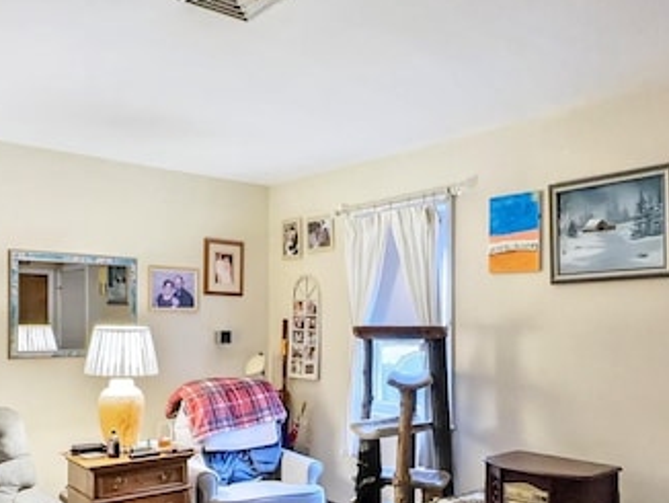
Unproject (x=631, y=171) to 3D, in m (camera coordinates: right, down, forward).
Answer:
(1.36, -0.35, 3.06)

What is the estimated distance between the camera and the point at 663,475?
9.10 feet

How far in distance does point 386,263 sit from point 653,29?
84.5 inches

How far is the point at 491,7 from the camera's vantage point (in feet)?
7.71

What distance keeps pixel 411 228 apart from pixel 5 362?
2.60 metres

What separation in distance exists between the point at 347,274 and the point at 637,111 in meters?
2.04

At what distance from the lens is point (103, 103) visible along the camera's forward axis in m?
3.33

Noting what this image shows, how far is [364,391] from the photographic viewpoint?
392cm

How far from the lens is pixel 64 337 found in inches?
161

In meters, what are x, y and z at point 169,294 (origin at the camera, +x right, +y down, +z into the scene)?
(-1.17, 0.32, 4.56)

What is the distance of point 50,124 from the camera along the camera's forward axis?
3658 mm

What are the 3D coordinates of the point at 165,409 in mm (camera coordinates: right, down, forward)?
(-1175, 1107, 4369)

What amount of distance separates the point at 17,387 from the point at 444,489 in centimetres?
262

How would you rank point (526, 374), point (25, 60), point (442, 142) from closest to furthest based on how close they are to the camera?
point (25, 60), point (526, 374), point (442, 142)

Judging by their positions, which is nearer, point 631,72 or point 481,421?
point 631,72

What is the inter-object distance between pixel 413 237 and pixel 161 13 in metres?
2.08

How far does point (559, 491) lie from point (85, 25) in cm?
255

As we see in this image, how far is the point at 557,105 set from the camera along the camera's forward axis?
10.8 ft

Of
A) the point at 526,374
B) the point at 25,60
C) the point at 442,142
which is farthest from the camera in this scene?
the point at 442,142

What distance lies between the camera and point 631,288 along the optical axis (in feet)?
9.83

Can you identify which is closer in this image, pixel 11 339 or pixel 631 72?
pixel 631 72

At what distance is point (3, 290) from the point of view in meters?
3.90

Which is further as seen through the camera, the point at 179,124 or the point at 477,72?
the point at 179,124
